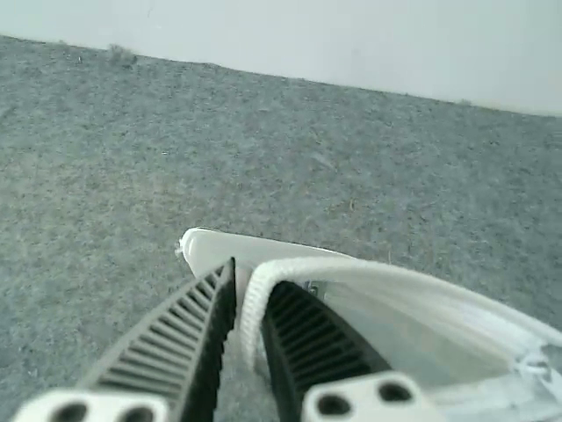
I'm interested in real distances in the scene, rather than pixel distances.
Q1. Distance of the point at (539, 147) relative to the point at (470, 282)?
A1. Around 175 mm.

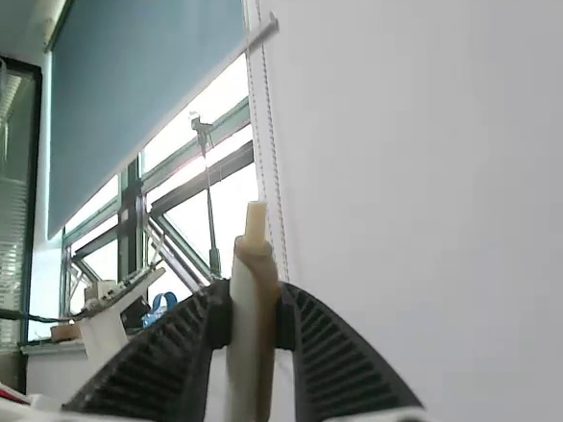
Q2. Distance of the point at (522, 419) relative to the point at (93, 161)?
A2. Around 1440 mm.

